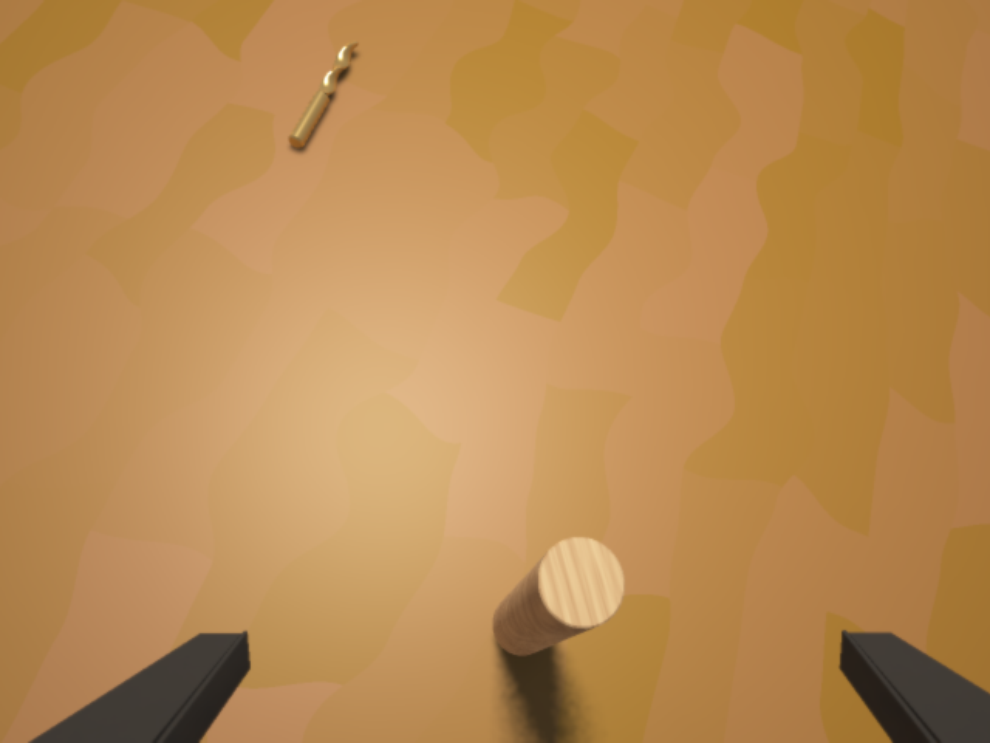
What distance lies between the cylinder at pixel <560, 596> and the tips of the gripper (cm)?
Estimated at 3.0 centimetres.
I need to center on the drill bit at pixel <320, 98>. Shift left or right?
I'd say left.
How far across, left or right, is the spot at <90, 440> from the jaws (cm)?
Roughly 14.4 centimetres to the left for the spot at <90, 440>.
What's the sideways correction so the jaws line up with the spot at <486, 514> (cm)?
It's 1.8 centimetres to the left.
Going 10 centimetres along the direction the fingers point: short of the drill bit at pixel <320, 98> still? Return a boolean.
True
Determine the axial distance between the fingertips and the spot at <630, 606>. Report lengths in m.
Approximately 0.108 metres.
